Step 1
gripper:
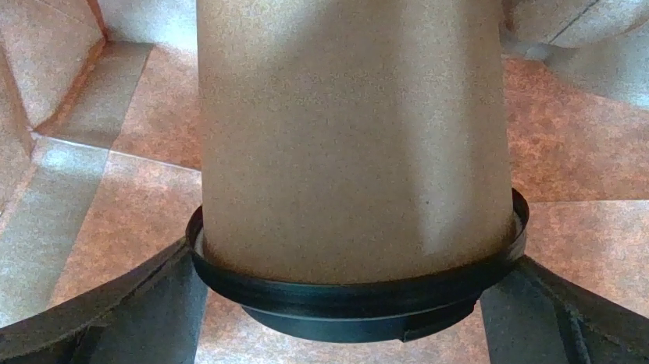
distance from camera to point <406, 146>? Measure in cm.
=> The picture puts point <406, 146> at a depth of 10.0 cm.
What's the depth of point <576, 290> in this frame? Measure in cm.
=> In camera coordinates, point <576, 290> has a depth of 9.9 cm.
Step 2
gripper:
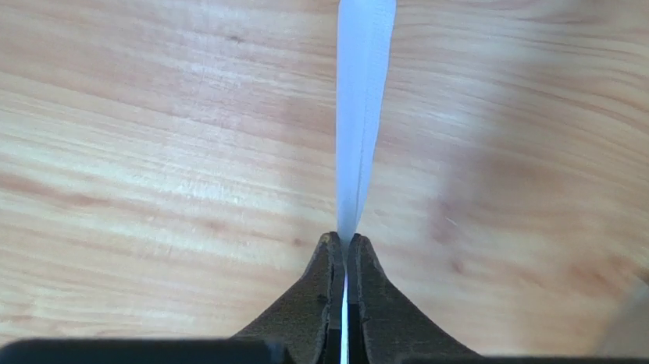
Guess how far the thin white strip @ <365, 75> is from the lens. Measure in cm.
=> Along the camera's viewing axis, the thin white strip @ <365, 75> is 19.3 cm out.
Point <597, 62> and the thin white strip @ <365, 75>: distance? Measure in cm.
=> Going straight from point <597, 62> to the thin white strip @ <365, 75> covers 9.0 cm.
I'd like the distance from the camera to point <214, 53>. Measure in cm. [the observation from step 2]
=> The scene depth at point <214, 53> is 19.0 cm.
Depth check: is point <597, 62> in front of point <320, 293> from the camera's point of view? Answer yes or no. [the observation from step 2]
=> No.
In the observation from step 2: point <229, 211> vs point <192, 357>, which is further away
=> In terms of distance to the camera, between point <229, 211> and point <192, 357> the larger belongs to point <229, 211>.
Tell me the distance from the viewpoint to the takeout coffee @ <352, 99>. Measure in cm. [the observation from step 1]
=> The distance from the camera to the takeout coffee @ <352, 99> is 9.7 cm.
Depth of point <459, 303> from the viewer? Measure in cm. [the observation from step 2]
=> The camera sees point <459, 303> at a depth of 25.4 cm.
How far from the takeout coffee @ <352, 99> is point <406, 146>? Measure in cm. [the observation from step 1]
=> Straight-line distance, point <406, 146> to the takeout coffee @ <352, 99>: 1.4 cm.
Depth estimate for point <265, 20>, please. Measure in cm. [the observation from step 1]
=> In camera coordinates, point <265, 20> has a depth of 9.9 cm.
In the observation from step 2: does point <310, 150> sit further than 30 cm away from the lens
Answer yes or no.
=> No.
